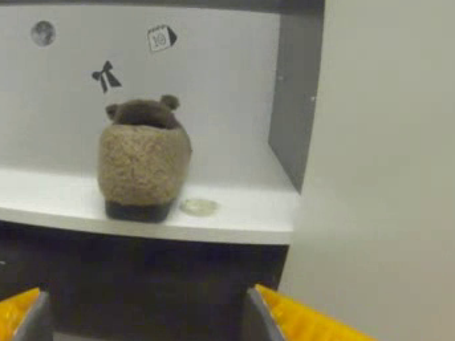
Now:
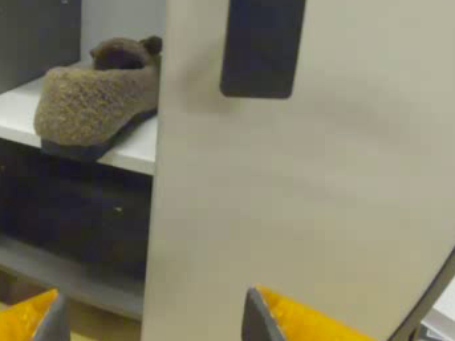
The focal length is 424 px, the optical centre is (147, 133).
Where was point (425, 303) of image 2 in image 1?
hidden
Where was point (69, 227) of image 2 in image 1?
out of view
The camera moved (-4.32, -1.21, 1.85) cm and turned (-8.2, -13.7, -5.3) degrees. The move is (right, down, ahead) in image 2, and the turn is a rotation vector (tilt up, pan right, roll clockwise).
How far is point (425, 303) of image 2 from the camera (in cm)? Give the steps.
In image 1: hidden, so can't triangulate
Depth by eye ≈ 30.0 cm
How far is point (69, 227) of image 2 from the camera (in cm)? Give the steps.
In image 1: out of view, so can't triangulate
Depth by eye ≈ 54.6 cm
